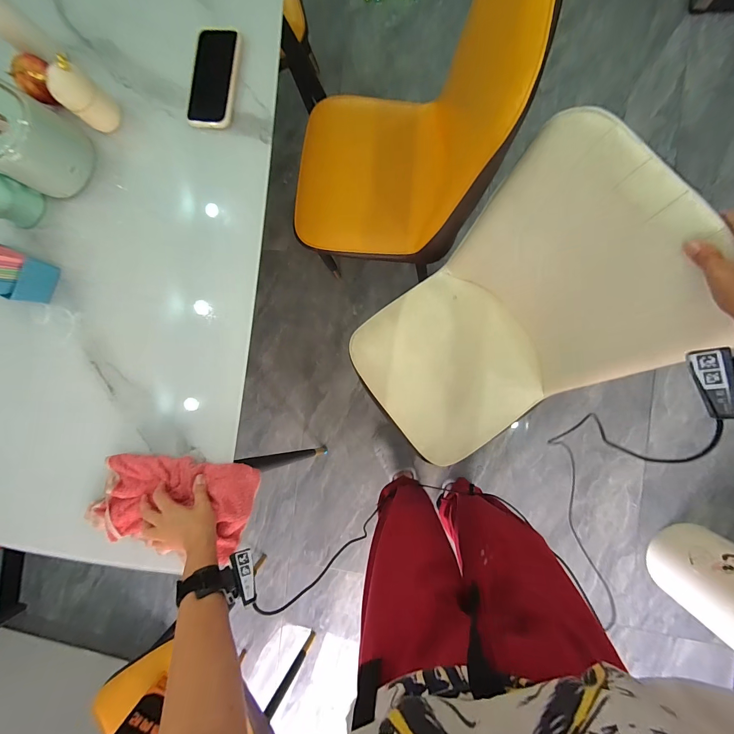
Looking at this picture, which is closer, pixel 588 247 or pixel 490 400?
pixel 588 247

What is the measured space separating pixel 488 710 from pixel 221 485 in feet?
1.439

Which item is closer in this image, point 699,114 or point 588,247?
point 588,247

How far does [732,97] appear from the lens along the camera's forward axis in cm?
105.5

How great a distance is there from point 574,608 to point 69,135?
3.522 feet

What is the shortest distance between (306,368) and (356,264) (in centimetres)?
43.4

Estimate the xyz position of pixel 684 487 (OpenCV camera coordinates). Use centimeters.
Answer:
(103.7, 39.3, 110.4)

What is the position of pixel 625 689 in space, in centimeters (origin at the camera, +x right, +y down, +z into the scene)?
(18.4, 22.9, 24.0)

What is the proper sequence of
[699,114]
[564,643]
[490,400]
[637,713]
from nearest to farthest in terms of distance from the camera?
[637,713] → [564,643] → [490,400] → [699,114]

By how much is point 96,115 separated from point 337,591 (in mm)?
1487

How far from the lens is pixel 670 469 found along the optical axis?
43.77 inches

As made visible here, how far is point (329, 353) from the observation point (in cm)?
127.9

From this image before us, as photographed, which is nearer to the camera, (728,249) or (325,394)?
(728,249)

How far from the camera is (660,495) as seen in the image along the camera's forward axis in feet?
3.691

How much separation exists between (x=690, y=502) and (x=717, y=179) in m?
1.047

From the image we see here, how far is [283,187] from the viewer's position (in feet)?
4.382

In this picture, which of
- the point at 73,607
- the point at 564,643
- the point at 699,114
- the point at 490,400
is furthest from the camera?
the point at 73,607

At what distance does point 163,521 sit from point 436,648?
1.378 feet

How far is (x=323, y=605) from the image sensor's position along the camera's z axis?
1.263m

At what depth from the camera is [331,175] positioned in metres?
0.868

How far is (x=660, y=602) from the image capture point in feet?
3.649

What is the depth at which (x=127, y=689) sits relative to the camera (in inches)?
35.01

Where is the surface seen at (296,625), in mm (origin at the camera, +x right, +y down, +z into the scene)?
(-268, 978, 1275)
